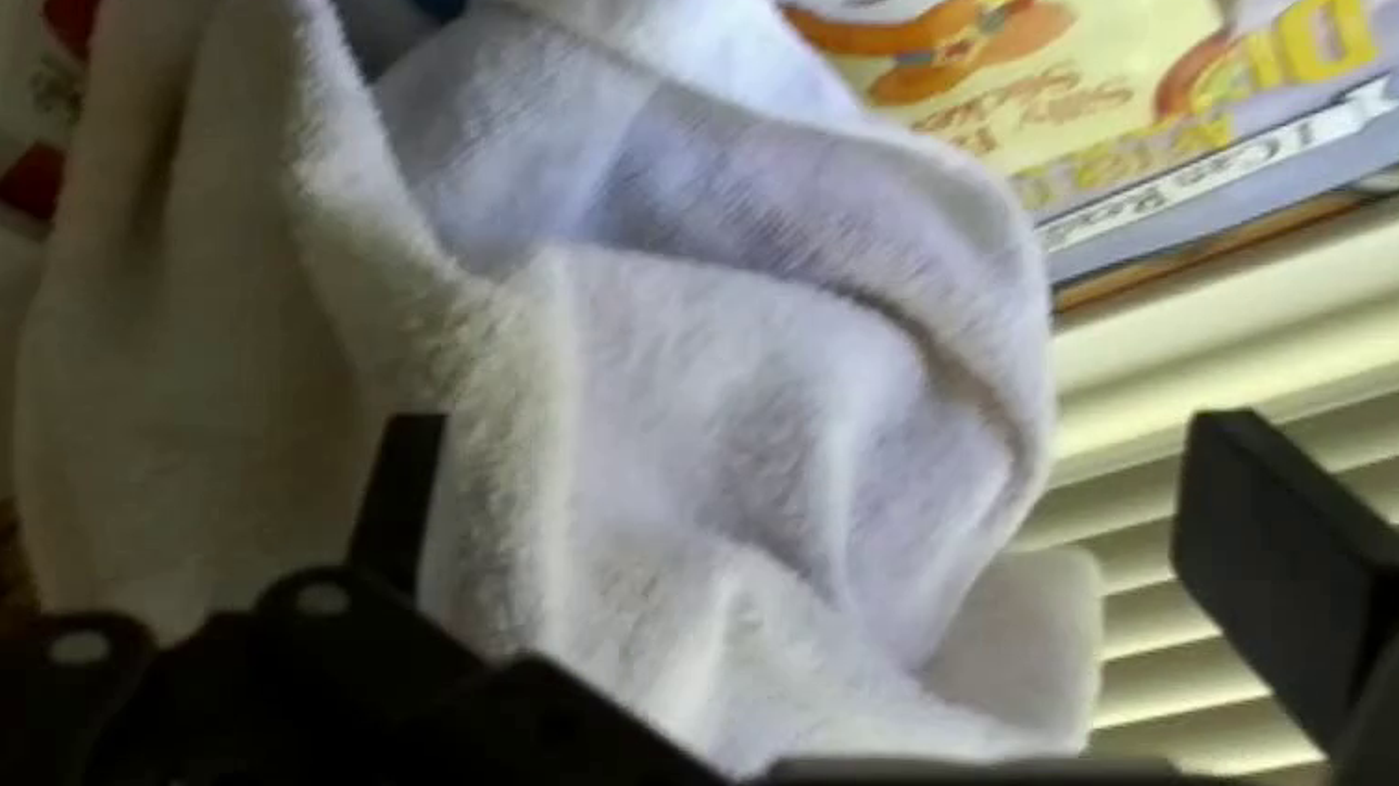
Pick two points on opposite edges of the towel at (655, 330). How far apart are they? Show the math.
Physical size ≈ 17.7 cm
Opposite edges: (63, 194), (1050, 422)
Size in the image = √((1050 - 63)² + (422 - 194)²) = 1013 px
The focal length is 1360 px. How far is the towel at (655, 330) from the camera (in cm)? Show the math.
Distance from the camera = focal length · physical size / size in the image = 1360 · 17.7 / 1013 = 23.8 cm
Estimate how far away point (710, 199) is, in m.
0.239
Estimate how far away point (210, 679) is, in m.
0.112
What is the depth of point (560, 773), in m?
0.086
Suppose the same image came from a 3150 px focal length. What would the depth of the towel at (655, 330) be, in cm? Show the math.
Distance from the camera = focal length · physical size / size in the image = 3150 · 17.7 / 1013 = 55.0 cm
